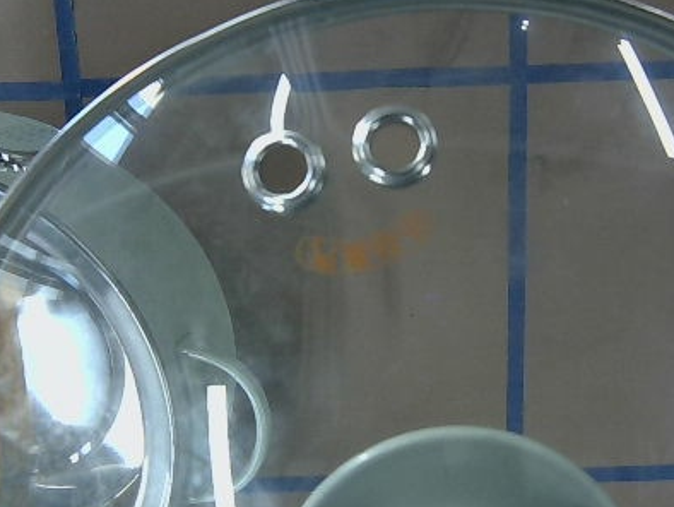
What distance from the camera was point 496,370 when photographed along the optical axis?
46.0cm

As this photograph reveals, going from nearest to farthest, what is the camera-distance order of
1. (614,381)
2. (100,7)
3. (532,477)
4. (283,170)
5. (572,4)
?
(532,477) → (572,4) → (283,170) → (100,7) → (614,381)

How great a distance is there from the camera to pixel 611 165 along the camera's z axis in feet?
1.295

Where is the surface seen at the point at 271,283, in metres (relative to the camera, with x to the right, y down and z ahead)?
(-0.031, 0.014, 0.376)

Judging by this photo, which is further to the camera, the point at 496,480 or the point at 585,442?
the point at 585,442

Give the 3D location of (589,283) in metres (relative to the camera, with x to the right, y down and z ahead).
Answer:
(0.142, 0.017, 0.435)

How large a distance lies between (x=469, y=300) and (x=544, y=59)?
0.473ft

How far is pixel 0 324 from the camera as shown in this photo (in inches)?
7.82

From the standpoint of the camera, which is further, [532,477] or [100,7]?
[100,7]

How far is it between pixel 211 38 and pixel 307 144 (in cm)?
5.1

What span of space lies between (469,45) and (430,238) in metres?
0.106

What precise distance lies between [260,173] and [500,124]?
220 mm

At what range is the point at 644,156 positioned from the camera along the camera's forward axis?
0.381m

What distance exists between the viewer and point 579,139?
399mm

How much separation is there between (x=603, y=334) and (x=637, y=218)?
83mm

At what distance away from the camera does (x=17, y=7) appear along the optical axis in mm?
437

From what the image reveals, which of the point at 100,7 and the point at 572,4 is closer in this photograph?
the point at 572,4

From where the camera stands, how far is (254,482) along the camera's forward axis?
10.09 inches

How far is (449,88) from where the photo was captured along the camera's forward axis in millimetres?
388

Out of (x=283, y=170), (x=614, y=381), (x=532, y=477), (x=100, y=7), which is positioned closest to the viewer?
(x=532, y=477)

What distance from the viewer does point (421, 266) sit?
440 mm

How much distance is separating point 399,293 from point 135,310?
224mm

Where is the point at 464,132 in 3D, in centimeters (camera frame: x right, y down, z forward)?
(6.6, -6.2, 40.4)
